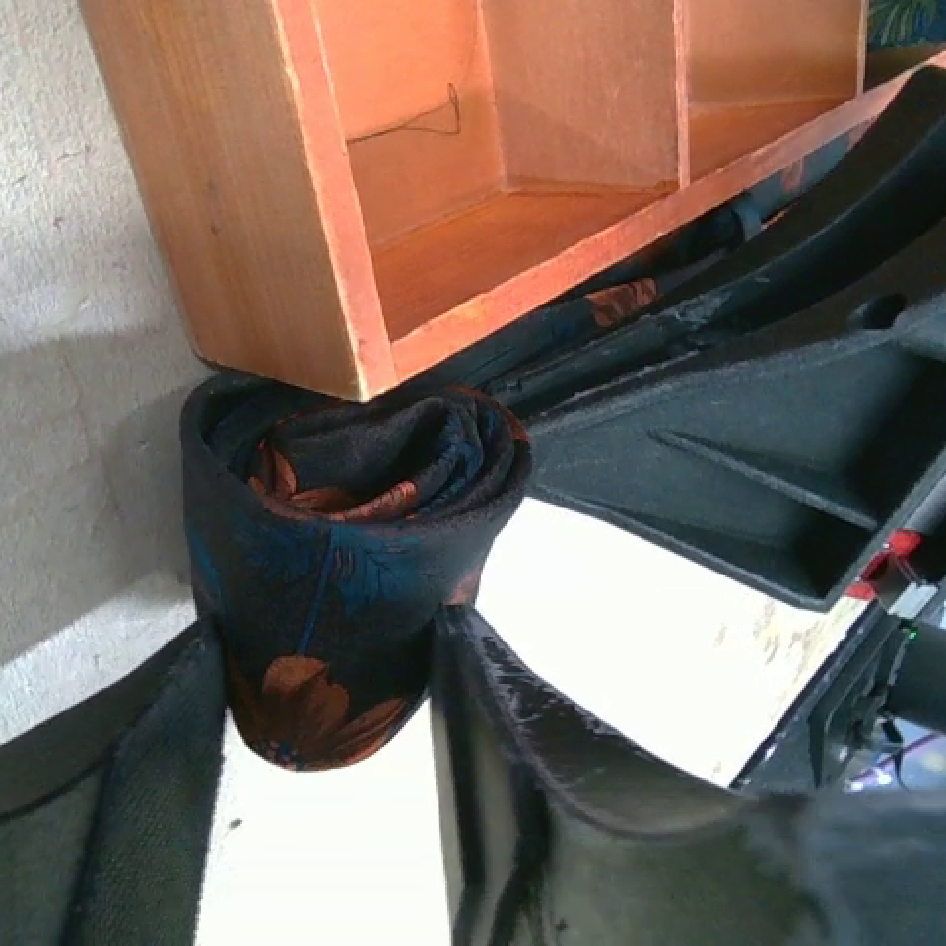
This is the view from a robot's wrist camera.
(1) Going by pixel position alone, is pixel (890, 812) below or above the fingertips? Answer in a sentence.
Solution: In the photo, pixel (890, 812) is below the fingertips.
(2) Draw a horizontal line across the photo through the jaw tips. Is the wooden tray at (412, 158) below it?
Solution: No.
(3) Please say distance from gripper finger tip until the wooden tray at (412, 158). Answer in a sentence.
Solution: Measured from the fingertips, the wooden tray is 9.7 cm away.
